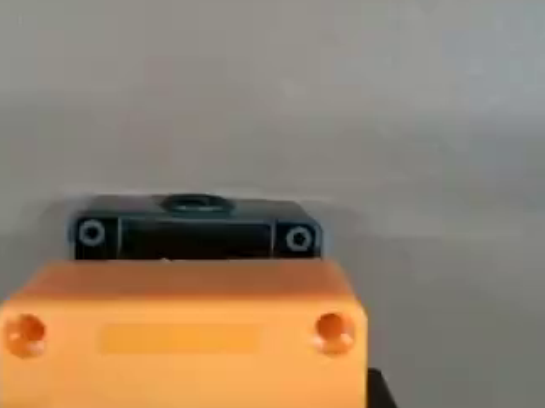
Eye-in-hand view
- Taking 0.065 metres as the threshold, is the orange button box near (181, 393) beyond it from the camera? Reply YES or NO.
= YES.
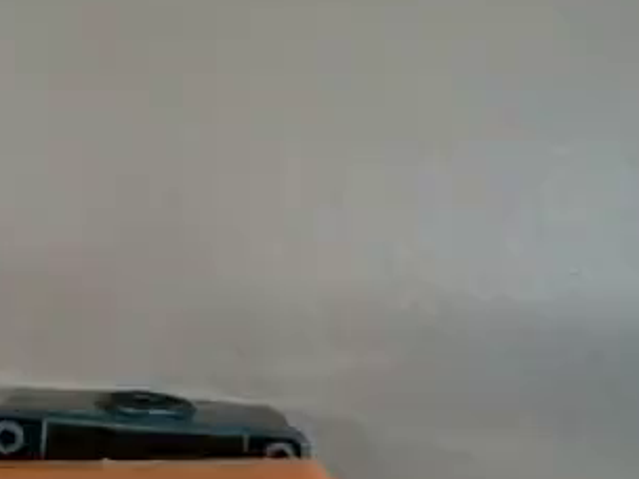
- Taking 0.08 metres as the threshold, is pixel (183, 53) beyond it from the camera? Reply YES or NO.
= YES.
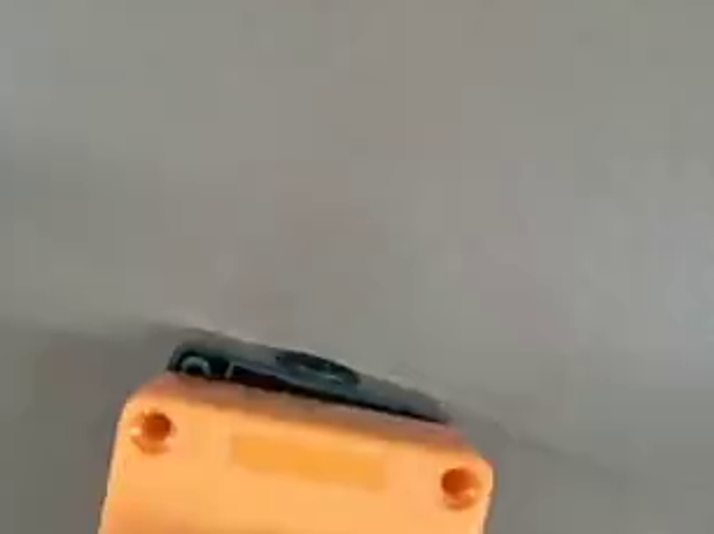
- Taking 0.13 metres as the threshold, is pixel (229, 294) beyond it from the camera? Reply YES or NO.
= YES.
